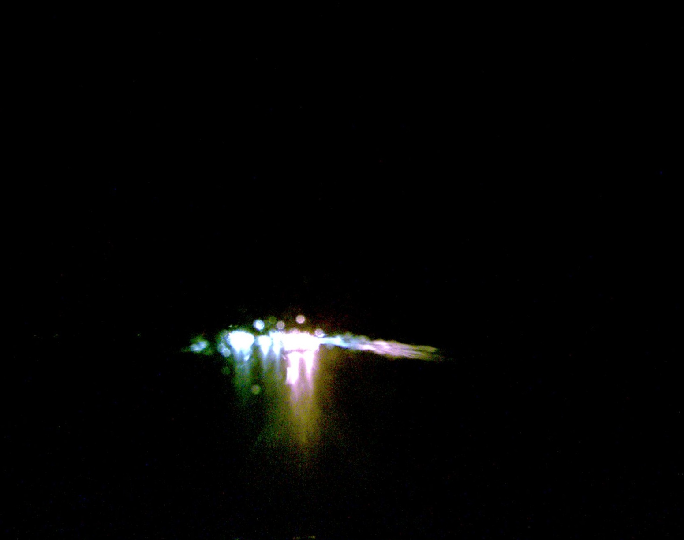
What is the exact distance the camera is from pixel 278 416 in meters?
7.69

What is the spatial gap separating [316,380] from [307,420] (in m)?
5.95

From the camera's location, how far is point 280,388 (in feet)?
38.8

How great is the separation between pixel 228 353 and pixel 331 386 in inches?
918

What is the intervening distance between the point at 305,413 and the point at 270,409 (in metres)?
1.24

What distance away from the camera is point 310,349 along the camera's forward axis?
110ft

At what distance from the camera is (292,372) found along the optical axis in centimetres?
1604

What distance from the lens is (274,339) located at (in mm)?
54147

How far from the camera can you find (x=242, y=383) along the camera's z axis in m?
13.0

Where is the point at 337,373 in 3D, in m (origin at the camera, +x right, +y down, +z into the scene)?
(-0.18, 4.13, 15.78)

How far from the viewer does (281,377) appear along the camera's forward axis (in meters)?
14.7

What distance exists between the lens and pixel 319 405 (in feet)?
28.9

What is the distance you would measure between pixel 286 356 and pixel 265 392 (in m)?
15.1

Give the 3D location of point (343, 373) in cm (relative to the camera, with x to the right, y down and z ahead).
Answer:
(8, 404, 1545)

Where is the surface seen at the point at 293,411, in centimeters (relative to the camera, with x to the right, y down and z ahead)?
(-104, 301, 823)

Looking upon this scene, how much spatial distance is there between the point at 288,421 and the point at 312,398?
2.54 meters

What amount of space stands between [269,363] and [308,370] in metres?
5.80

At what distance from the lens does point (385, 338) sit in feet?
131
